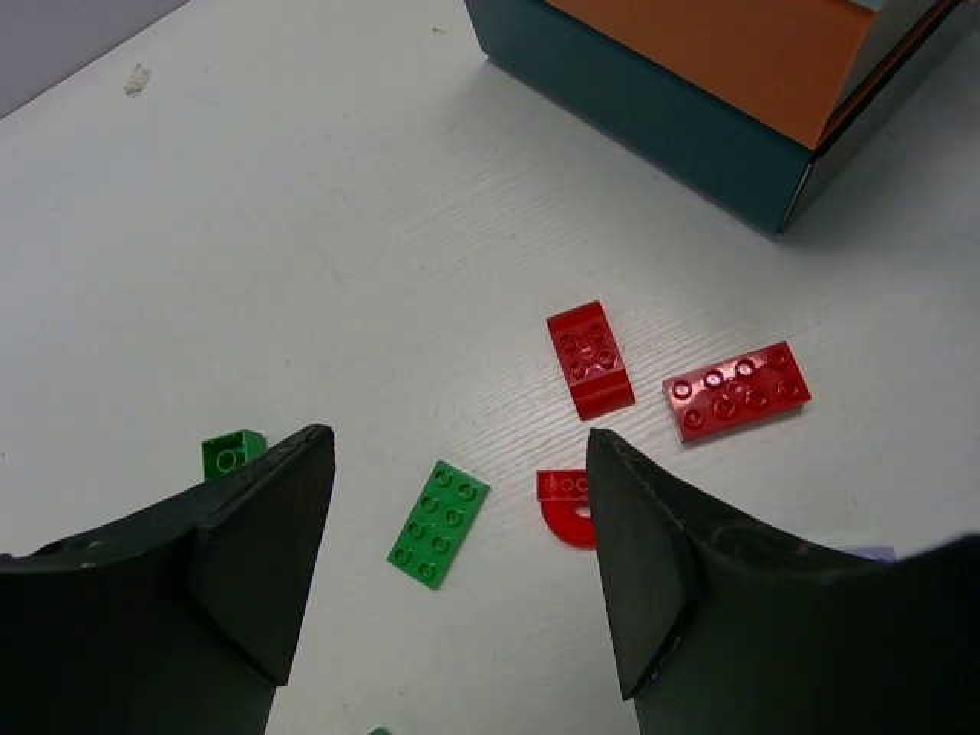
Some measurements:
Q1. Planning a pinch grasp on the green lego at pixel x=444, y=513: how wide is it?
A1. 1.3 inches

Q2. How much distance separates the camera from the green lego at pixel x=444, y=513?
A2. 13.0 inches

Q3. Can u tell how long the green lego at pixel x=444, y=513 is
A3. 2.5 inches

